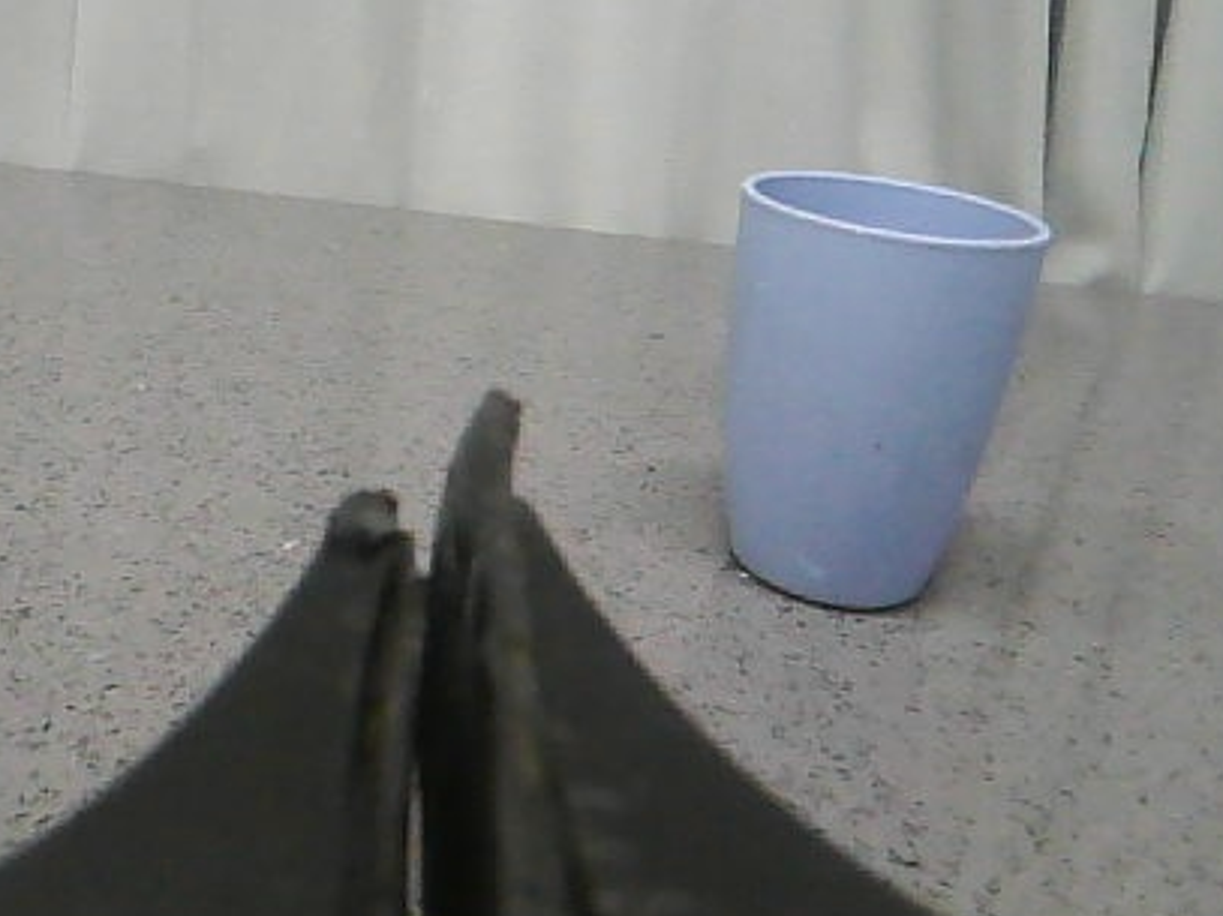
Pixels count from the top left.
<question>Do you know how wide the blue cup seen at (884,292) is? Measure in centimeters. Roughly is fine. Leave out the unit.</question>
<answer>7</answer>
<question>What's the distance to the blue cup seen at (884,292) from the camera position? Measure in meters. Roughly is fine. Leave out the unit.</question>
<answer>0.36</answer>
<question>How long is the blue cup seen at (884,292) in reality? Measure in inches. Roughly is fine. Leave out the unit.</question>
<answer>5</answer>
